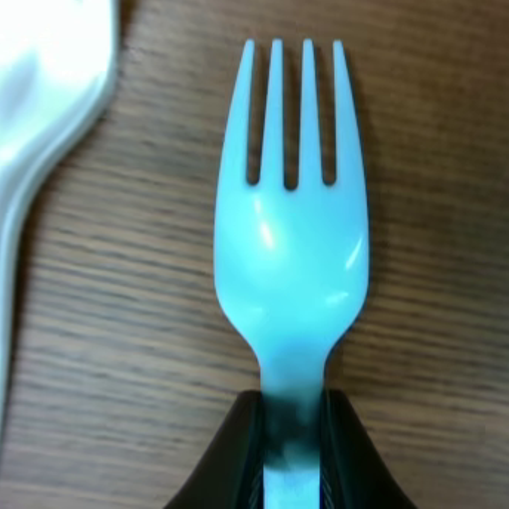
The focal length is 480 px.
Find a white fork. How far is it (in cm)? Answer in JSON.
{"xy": [290, 234], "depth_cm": 8.6}
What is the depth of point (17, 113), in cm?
8.6
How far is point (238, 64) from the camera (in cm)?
8.5
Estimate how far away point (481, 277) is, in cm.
9.6
